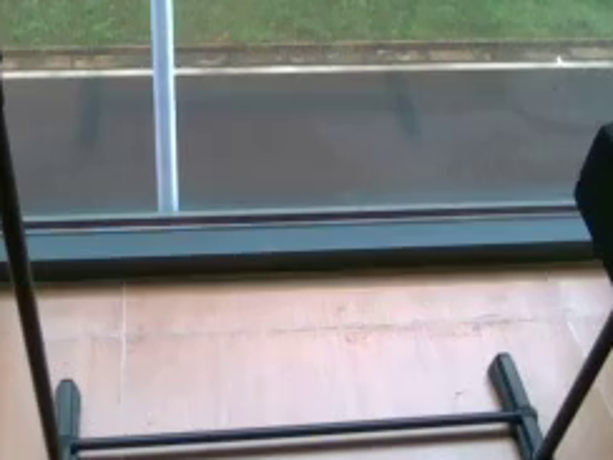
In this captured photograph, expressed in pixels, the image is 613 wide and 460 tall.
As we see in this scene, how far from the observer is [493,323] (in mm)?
1028

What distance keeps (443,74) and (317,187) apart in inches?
9.52

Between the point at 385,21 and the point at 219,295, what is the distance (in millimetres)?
411

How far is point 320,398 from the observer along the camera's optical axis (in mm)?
916

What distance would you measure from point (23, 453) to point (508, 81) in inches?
30.78

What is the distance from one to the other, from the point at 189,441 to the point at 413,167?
56.1 cm

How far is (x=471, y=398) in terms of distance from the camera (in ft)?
3.09

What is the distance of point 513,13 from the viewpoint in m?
1.09

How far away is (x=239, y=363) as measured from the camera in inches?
36.66

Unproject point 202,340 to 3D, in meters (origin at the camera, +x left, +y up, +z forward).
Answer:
(0.123, -0.127, 0.948)

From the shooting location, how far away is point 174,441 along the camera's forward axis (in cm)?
84.2

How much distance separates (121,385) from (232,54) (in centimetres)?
44.2

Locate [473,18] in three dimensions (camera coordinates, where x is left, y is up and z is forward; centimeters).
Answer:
(-21.5, 27.7, 108.0)

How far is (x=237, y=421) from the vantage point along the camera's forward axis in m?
0.88

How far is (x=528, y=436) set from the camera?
901 millimetres

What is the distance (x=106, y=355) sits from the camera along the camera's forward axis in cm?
91.2

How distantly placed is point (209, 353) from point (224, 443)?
0.372ft

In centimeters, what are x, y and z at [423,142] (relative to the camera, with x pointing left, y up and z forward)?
(-16.4, 12.7, 119.0)
